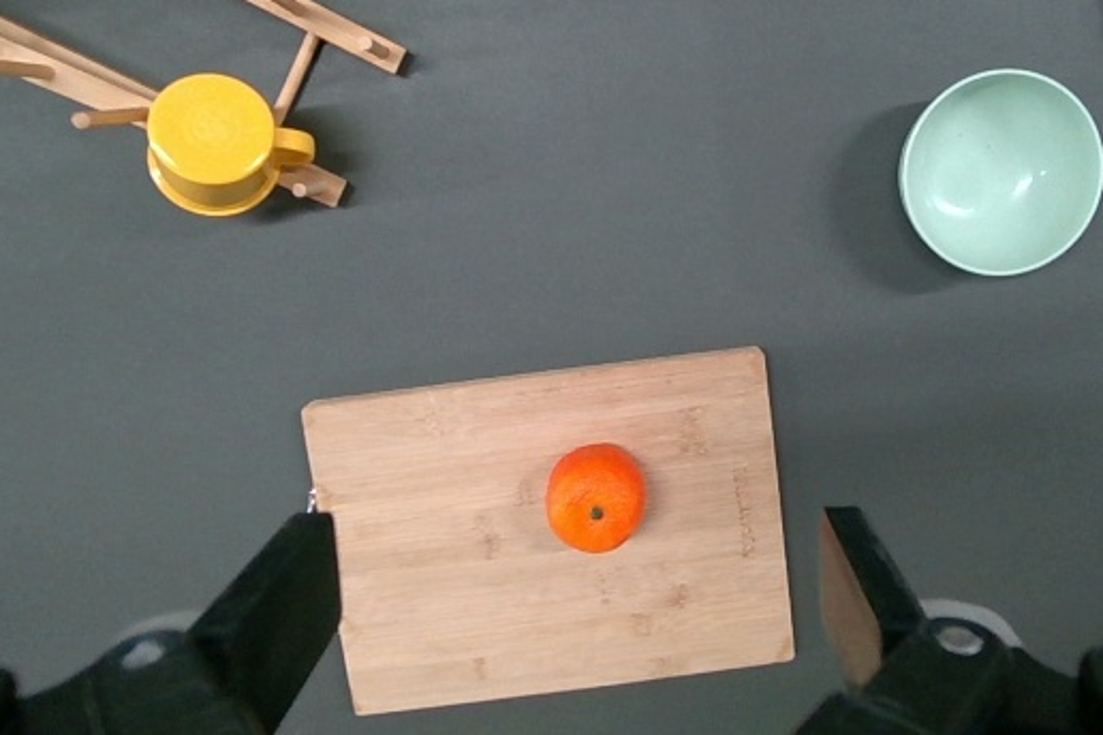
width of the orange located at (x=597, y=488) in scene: 2.5in.
